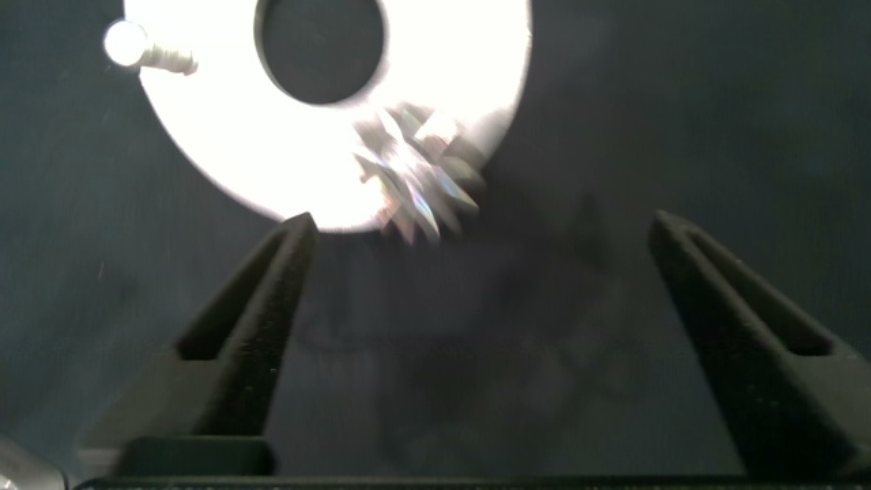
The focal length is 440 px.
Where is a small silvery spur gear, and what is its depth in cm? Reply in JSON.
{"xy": [413, 151], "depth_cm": 16.3}
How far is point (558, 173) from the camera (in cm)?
17.1
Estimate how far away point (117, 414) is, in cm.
6.8
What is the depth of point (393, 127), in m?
0.161
